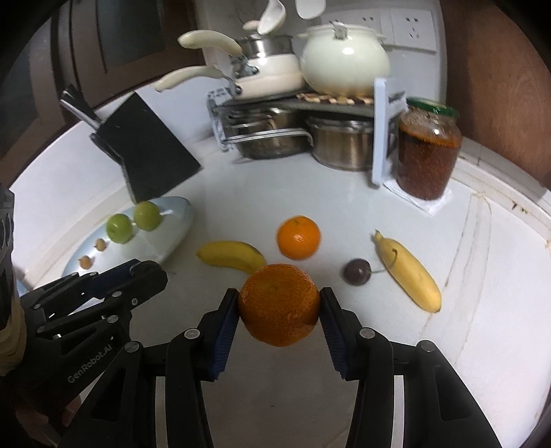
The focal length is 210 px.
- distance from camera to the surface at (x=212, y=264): 24 centimetres
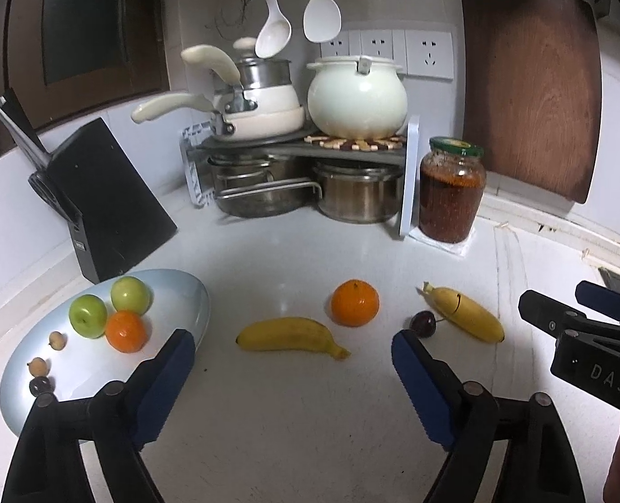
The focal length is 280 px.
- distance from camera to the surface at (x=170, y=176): 50 centimetres
